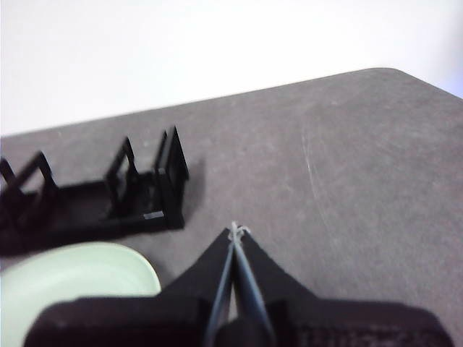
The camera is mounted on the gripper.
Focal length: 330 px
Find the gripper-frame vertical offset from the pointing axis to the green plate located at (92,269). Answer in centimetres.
14.2 cm down
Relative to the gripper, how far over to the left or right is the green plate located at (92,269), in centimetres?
14.8 cm to the left
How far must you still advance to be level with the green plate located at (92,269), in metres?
~0.163 m
